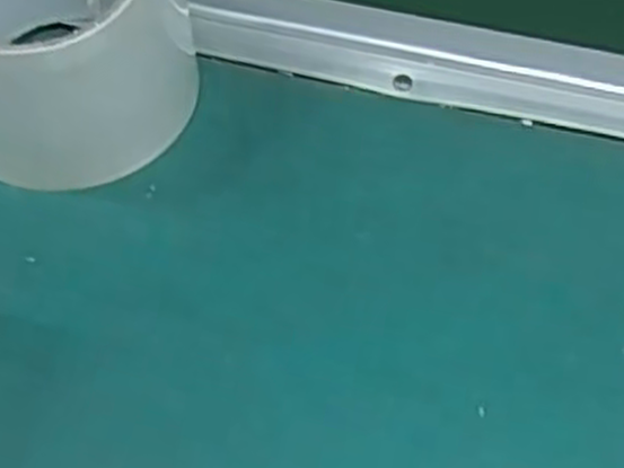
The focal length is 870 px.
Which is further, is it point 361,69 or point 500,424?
point 361,69

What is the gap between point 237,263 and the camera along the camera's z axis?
1.075 feet

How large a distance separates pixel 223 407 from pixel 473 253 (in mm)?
110

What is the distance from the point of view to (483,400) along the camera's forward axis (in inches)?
11.37

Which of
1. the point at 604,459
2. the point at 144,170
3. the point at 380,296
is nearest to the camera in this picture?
the point at 604,459

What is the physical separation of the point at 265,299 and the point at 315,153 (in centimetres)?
7.0

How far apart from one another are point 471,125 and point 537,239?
0.06 m

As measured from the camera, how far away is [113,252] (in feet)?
1.07

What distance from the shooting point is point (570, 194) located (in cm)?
34.2

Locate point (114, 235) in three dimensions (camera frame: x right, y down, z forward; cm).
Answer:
(-7.5, 0.1, 33.3)

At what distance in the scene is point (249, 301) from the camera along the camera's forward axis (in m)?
0.32

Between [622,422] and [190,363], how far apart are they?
14.7cm

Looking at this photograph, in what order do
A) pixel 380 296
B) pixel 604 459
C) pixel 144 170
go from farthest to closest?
pixel 144 170 > pixel 380 296 > pixel 604 459

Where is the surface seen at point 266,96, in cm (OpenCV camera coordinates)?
(-1.9, -5.6, 37.4)

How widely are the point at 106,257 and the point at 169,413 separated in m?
0.07

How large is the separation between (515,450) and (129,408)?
5.04 inches

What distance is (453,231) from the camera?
0.33 m

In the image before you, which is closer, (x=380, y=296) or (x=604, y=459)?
(x=604, y=459)

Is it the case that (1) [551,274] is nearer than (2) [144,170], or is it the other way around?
(1) [551,274]

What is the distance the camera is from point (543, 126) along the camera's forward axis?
0.36 m

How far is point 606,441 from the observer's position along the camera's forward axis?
0.28 m

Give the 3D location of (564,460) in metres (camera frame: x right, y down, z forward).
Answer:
(0.082, 0.073, 0.275)

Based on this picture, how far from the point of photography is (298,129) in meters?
0.36
